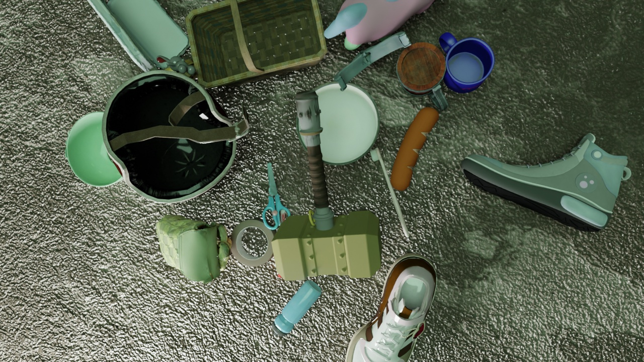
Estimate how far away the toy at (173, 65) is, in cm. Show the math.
Edges: (156, 59), (195, 69)
True span across the line of sight ~ 7.5 cm
Span in the image = sqrt((195 - 156)**2 + (69 - 59)**2) = 40 px
Focal length ~ 460 px
Depth = focal length * true span / span in the image = 460 * 7.5 / 40 = 86.2 cm
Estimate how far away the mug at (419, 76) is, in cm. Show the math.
Edges: (437, 47), (437, 109)
True span across the line of sight ~ 11.0 cm
Span in the image = 109 - 47 = 62 px
Depth = focal length * true span / span in the image = 460 * 11.0 / 62 = 81.6 cm
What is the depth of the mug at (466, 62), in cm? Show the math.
Edges: (466, 38), (466, 92)
True span across the line of sight ~ 9.7 cm
Span in the image = 92 - 38 = 54 px
Depth = focal length * true span / span in the image = 460 * 9.7 / 54 = 82.6 cm
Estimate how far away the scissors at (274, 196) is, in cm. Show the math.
Edges: (267, 163), (288, 216)
True span across the line of sight ~ 11.4 cm
Span in the image = sqrt((288 - 267)**2 + (216 - 163)**2) = 57 px
Depth = focal length * true span / span in the image = 460 * 11.4 / 57 = 92.0 cm
